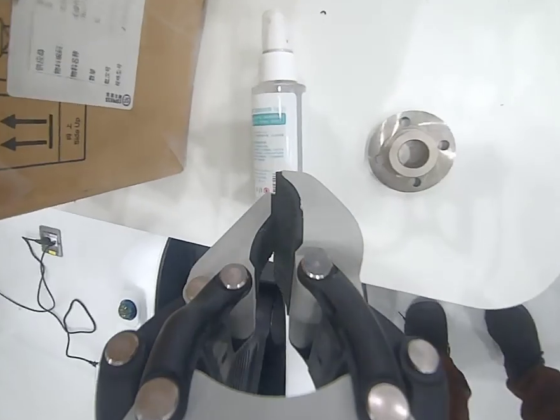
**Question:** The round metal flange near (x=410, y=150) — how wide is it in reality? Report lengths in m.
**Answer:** 0.057 m

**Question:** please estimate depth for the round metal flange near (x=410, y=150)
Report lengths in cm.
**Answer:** 19.8 cm

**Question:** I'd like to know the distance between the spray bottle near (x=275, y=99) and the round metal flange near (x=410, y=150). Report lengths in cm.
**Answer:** 9.5 cm

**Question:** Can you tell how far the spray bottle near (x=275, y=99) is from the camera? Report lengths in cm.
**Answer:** 19.8 cm

